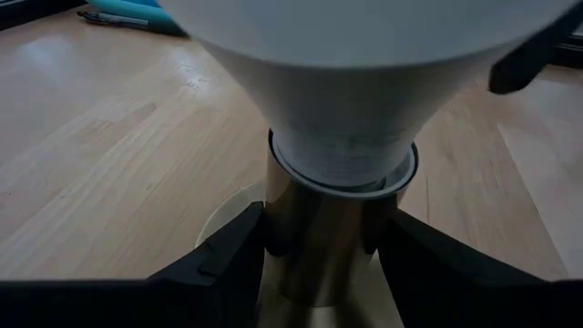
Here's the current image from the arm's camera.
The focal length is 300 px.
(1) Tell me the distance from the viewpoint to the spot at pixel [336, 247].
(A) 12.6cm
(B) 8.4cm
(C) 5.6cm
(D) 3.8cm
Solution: (B) 8.4cm
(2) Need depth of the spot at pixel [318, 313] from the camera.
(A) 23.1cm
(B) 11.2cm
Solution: (B) 11.2cm
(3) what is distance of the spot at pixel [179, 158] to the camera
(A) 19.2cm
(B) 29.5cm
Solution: (A) 19.2cm
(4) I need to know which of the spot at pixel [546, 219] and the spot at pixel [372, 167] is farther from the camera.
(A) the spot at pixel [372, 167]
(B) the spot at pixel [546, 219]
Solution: (B) the spot at pixel [546, 219]
